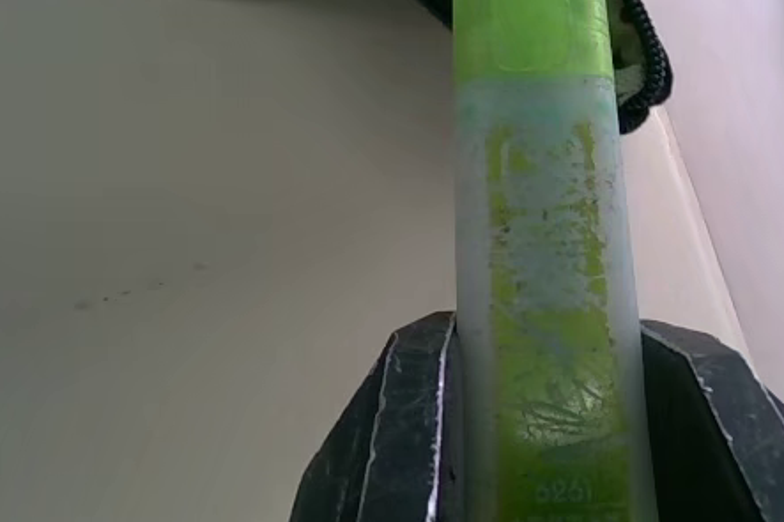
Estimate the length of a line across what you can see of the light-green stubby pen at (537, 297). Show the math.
Actual size ~ 2.2 cm
Edges: (456, 299), (633, 295)
Size in the image = sqrt((633 - 456)**2 + (299 - 295)**2) = 177 px
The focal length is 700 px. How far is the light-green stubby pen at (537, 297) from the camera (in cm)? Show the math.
Depth = focal length * actual size / size in the image = 700 * 2.2 / 177 = 8.7 cm
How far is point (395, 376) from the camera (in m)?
0.074
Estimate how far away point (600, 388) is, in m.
0.083
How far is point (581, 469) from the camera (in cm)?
8.1
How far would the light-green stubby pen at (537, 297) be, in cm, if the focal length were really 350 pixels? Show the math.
Depth = focal length * actual size / size in the image = 350 * 2.2 / 177 = 4.4 cm
